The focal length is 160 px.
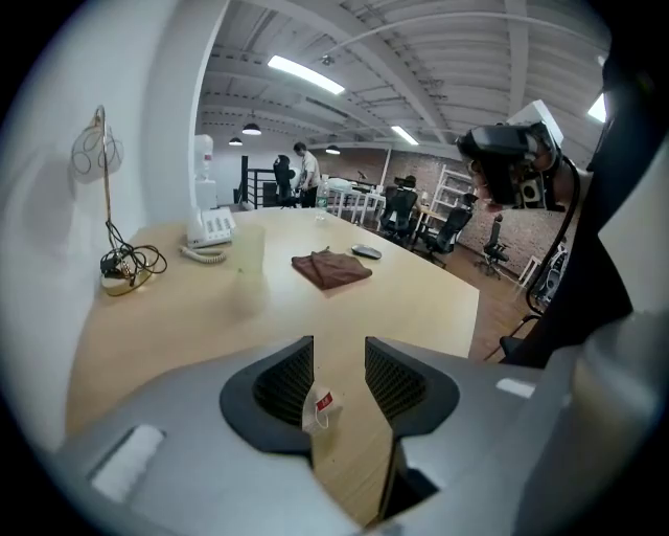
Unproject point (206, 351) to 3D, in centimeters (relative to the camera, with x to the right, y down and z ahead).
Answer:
(-18.4, 12.3, 16.9)

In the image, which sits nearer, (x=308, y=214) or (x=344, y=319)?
(x=344, y=319)

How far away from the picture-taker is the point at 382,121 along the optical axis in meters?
3.43

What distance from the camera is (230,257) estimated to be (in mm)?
376

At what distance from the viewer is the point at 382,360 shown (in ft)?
0.30

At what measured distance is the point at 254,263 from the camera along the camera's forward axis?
1.100 feet

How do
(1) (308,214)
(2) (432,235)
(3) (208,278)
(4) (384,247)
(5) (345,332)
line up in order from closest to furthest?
1. (5) (345,332)
2. (3) (208,278)
3. (4) (384,247)
4. (1) (308,214)
5. (2) (432,235)

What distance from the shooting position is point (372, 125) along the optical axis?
3.59 m

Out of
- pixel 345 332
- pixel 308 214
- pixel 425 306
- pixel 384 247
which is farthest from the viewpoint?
pixel 308 214

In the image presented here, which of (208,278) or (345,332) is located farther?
(208,278)

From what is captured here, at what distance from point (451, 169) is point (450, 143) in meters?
0.72

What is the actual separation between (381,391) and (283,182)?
2.76 metres

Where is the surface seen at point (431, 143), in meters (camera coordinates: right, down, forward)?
(2.681, -3.437, 3.421)

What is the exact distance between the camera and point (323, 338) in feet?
0.77

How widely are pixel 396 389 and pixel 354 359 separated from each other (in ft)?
0.50

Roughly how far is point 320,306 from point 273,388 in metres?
0.23

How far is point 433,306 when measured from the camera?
0.35 m

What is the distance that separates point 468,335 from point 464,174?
205.67 inches

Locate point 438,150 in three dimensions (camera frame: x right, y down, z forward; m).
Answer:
(2.988, -3.370, 3.540)

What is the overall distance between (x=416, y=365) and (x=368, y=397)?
152mm

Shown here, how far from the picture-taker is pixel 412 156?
4188mm

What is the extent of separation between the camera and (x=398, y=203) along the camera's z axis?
2271 mm

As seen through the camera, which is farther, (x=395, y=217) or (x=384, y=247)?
(x=395, y=217)
